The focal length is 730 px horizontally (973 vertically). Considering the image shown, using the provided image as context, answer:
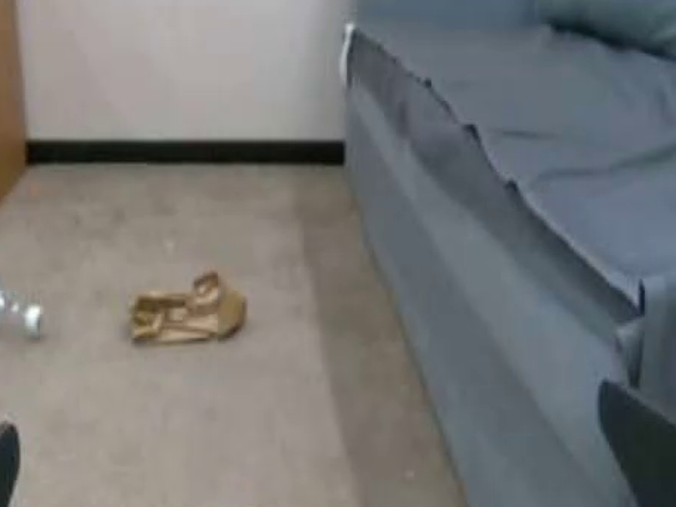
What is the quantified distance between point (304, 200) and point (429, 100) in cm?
77.6

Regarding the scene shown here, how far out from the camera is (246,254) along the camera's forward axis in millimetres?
1402

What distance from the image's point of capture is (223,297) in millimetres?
1105

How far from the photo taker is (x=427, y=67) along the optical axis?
105.6 cm

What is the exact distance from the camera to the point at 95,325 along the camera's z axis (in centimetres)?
111.6

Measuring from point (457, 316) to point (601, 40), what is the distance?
2.535 ft

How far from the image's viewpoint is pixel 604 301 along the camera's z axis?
483mm

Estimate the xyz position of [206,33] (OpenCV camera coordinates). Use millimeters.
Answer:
(-331, -405, 1831)

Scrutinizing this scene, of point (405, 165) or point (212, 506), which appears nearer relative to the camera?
point (212, 506)

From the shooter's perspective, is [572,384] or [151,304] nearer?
[572,384]

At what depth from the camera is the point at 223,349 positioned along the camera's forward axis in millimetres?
1079

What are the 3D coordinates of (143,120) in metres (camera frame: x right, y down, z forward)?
(-0.502, -0.253, 1.859)

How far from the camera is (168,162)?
1890 mm

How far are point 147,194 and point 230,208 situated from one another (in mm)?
208

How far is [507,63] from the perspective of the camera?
1.095 meters

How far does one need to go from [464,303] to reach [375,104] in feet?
1.650

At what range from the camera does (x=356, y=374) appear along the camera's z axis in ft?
3.424

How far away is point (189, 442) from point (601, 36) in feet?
3.148

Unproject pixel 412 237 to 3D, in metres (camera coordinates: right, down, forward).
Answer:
(0.094, -0.013, 0.986)

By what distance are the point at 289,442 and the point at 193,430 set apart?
0.397 feet

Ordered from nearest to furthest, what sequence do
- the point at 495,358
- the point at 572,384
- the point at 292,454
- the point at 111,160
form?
the point at 572,384 < the point at 495,358 < the point at 292,454 < the point at 111,160

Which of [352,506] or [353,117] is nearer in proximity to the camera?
[352,506]

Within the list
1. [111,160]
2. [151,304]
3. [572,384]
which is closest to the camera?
[572,384]
